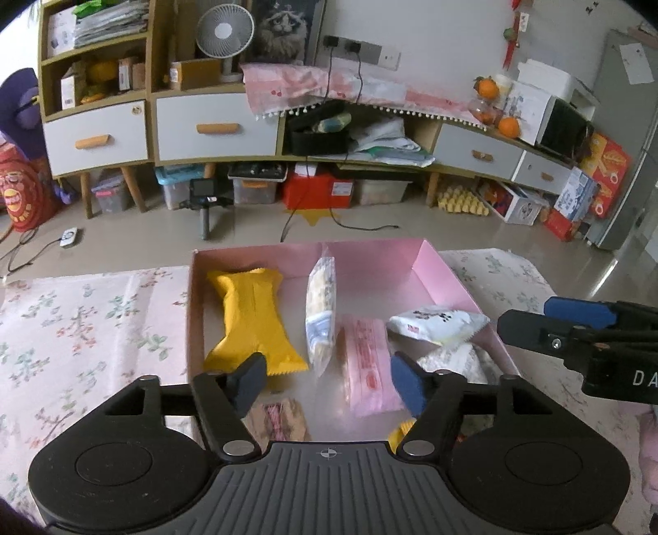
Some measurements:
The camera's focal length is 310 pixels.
(1) how far behind the spot at x=129, y=107, depth-wise, is the spot at x=543, y=196? (Unit: mm) Leave out the unit.
Solution: 687
(2) Does the spot at x=508, y=419 fall at a range of less than 50mm from the camera?
Solution: No
(3) how far behind the spot at x=158, y=72, depth-wise, is the spot at x=469, y=214? (Unit: mm) Leave out the unit.
Solution: 636
(4) What's the depth of the spot at x=450, y=189 in this frame? (Unit: mm) Leave out the unit.
Solution: 1274
